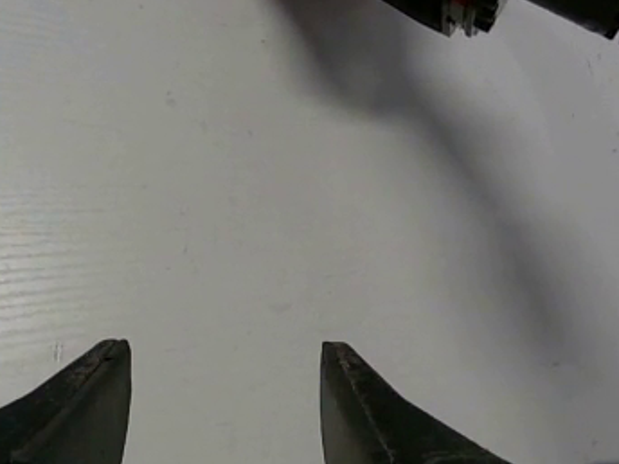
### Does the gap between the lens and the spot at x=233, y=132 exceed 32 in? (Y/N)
N

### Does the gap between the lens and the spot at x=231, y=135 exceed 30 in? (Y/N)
N

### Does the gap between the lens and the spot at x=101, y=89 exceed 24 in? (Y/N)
N

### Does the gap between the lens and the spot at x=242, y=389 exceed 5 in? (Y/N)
Y

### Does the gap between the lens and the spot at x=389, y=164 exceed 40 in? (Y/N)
N

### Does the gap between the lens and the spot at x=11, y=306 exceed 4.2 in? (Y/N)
Y

